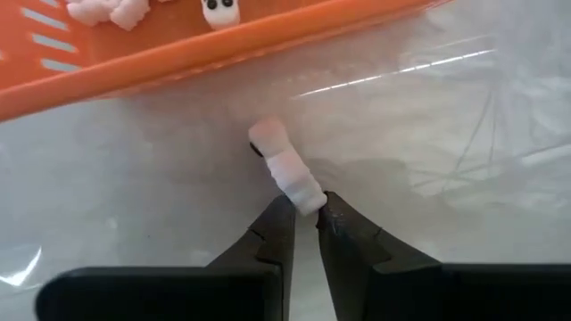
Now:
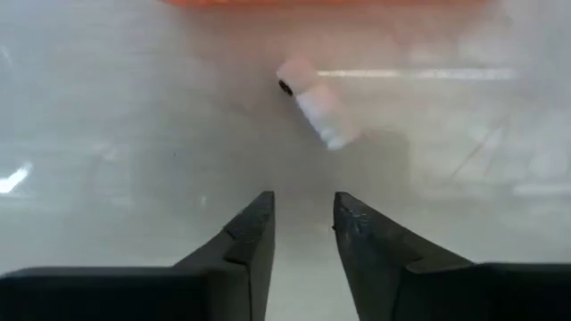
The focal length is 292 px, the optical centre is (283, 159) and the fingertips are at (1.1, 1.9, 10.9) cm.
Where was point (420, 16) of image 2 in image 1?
[355, 47]
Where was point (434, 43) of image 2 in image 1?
[376, 68]
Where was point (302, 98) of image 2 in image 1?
[271, 163]
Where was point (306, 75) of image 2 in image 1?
[276, 140]
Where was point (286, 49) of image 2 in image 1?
[251, 113]
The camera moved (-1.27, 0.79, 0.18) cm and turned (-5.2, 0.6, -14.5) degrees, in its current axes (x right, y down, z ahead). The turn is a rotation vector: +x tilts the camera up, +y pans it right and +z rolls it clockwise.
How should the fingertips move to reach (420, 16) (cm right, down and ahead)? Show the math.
Same point in image 1: (355, 47)
Lens distortion: small
Corrected for the turn = (355, 47) rotated by (5.2, -0.6, 14.5) degrees = (384, 38)
Disparity in x = 384 − 420 = -36 px
Pixels from centre = 384 − 283 = 101 px
Depth = (focal length × move right − pixels from centre × move ahead) / disparity = (292 × (-1.27) − 101 × 0.18) / (-36) = (-370.84 − 18.18) / (-36) = -389.02 / (-36) = 10.8 cm
Right of the camera ≈ 5.2 cm
Down from the camera ≈ -5.4 cm
From the fingertips = (right, down, depth) − fingertips = (5.2, -5.4, 10.8) − (1.1, 1.9, 10.9) = (4.1, -7.3, -0.1) cm
Between the fingers? no
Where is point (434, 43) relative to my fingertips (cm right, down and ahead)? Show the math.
Same point in image 1: (376, 68)
Lens distortion: small
Corrected for the turn = (376, 68) rotated by (5.2, -0.6, 14.5) degrees = (399, 66)
Disparity in x = 399 − 434 = -35 px
Pixels from centre = 399 − 283 = 116 px
Depth = (focal length × move right − pixels from centre × move ahead) / disparity = (292 × (-1.27) − 116 × 0.18) / (-35) = (-370.84 − 20.88) / (-35) = -391.72 / (-35) = 11.2 cm
Right of the camera = (x − centre x) × depth / focal length = (434 − 283) × 11.2 / 292 = 5.8 cm
Down from the camera = (y − centre y) × depth / focal length = (43 − 159) × 11.2 / 292 = -4.4 cm
From the fingertips = (right, down, depth) − fingertips = (5.8, -4.4, 11.2) − (1.1, 1.9, 10.9) = (4.7, -6.3, 0.3) cm
Between the fingers? no
